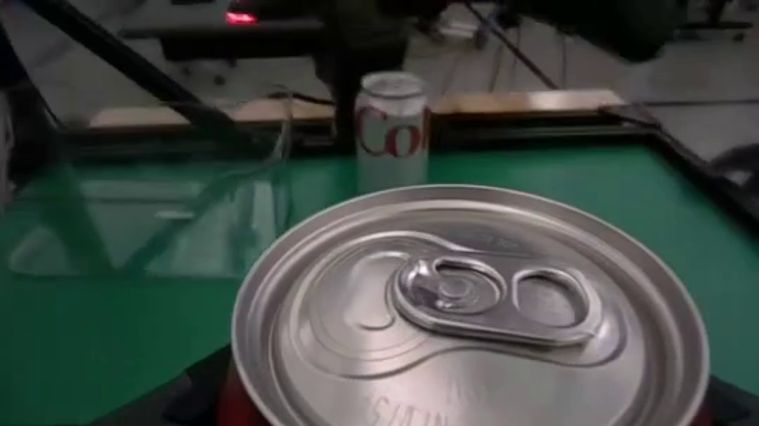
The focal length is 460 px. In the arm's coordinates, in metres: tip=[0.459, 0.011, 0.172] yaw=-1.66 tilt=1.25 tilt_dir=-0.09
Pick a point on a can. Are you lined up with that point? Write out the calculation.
Can: pixel (392, 100)
Where the gripper would land if lowered vertically: below the picture
Error right in the picture ~ 0.002 m
Error up in the picture ~ 0.297 m
Picture right, in the arm's axes = (cos(yaw), sin(yaw)) = (cos(-1.66), sin(-1.66)) = (-0.089, -0.996)
Picture up, in the arm's axes = (-sin(yaw), cos(yaw)) = (0.996, -0.089)
Move = error right * picture right + error up * picture up = 0.002 * (-0.089, -0.996) + 0.297 * (0.996, -0.089) = (0.296, -0.028) m
Goal = tip + move = (0.459, 0.011) + (0.296, -0.028) = (0.755, -0.017) m
Length of the move = sqrt(0.296**2 + (-0.028)**2) = 0.297 m
Lined up (within 0.02 m)? 0.297 >= 0.02, so no
